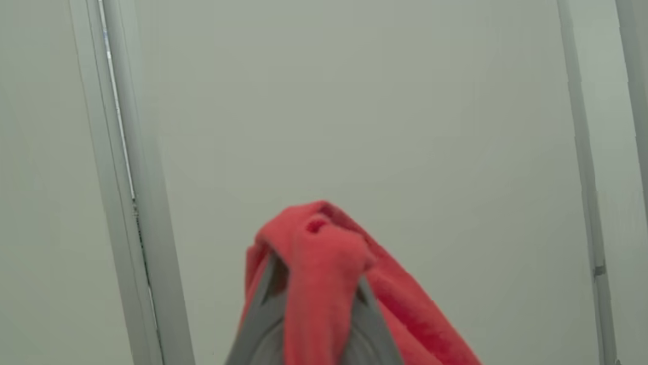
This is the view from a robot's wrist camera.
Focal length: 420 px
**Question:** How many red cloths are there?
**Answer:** There is one red cloth.

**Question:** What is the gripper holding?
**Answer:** The gripper is holding a piece of red fabric.

**Question:** Please determine how far apart the slim vertical metal strip seen at (117, 175) and the spot at pixel (490, 298) are.
**Answer:** 26.0 in or so.

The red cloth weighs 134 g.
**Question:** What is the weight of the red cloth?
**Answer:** The red cloth weighs 134 g.

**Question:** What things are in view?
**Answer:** A red cloth, grey gripper fingers, and pale panels with vertical grey strips are in view.

